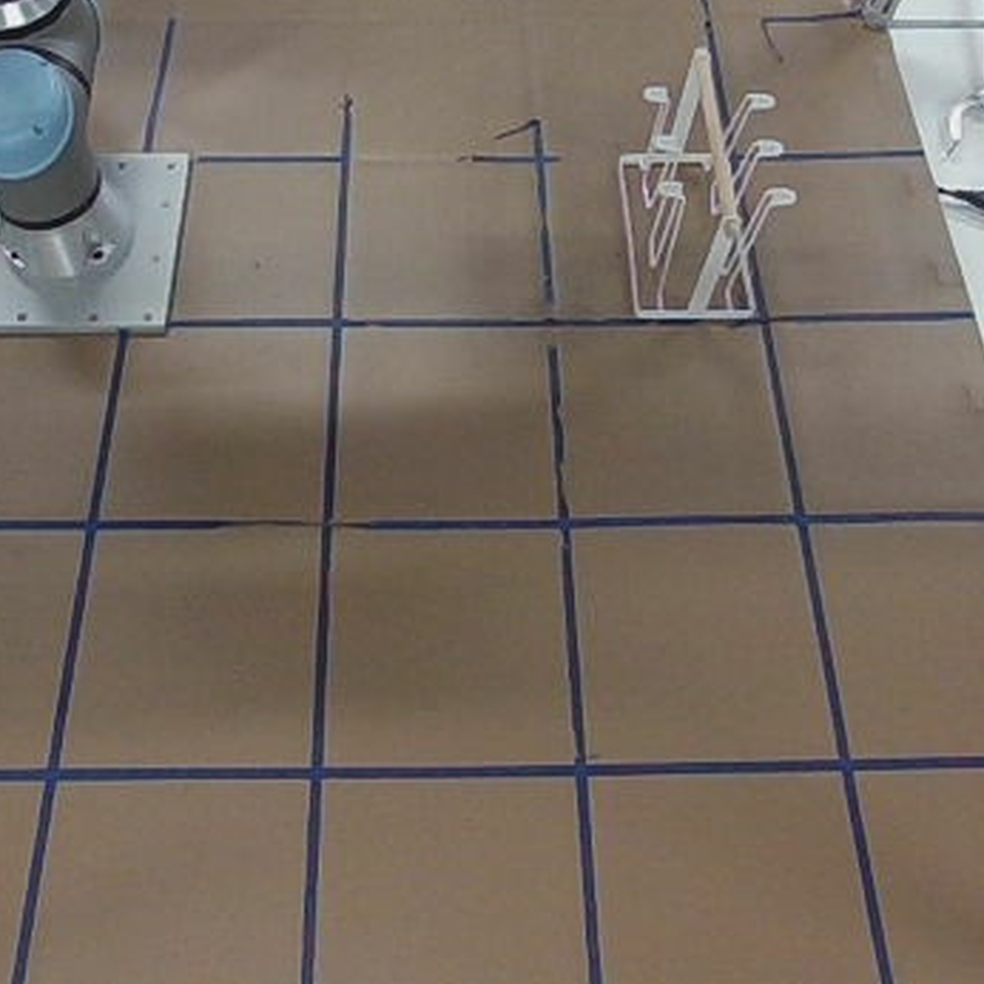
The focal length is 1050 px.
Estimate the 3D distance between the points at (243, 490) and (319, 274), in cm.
27.7
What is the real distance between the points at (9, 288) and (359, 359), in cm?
40.8
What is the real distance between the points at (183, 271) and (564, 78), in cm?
54.9
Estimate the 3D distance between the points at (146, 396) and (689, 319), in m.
0.60
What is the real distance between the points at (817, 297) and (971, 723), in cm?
46.9
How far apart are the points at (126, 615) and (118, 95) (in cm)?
69.1
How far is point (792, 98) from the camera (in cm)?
133.9
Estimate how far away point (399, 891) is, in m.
0.90
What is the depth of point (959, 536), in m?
1.05
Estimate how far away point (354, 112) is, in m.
1.34
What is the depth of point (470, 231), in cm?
124.0
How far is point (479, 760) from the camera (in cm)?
94.9
